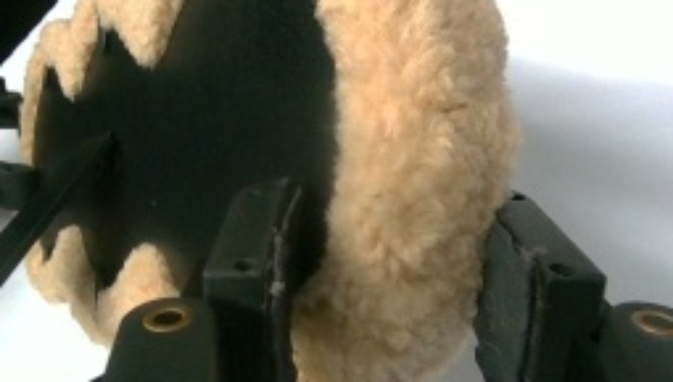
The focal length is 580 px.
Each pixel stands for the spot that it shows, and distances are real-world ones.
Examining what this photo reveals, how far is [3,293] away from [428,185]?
12.33 inches

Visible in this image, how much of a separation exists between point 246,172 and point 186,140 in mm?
42

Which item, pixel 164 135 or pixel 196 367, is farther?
pixel 164 135

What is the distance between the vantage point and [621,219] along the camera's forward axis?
179mm

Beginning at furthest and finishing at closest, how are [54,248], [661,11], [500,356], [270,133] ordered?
1. [54,248]
2. [661,11]
3. [270,133]
4. [500,356]

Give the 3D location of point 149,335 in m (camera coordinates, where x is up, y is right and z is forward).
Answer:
(-0.017, -0.022, 0.067)

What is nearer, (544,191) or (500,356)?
(500,356)

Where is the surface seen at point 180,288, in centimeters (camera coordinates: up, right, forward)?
(-2.9, -4.7, 17.1)

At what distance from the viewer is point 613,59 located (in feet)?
0.694

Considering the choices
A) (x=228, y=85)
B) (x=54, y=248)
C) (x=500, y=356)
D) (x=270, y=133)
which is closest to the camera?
(x=500, y=356)

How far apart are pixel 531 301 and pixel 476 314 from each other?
2.1 centimetres

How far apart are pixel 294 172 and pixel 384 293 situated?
0.118 feet

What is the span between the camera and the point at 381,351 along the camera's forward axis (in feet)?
0.307

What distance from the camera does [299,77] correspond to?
4.54 inches

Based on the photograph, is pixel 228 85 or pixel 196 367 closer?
pixel 196 367

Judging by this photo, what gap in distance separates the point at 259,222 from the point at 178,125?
10.0 cm

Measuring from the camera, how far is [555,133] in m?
0.206

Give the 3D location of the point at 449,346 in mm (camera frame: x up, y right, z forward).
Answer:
(-26, 19, 95)

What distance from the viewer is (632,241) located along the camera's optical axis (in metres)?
0.174

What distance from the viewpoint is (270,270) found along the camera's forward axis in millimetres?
78

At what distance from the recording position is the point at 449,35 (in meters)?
0.090

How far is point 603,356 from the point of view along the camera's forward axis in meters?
0.070

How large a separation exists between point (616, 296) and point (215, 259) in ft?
0.443
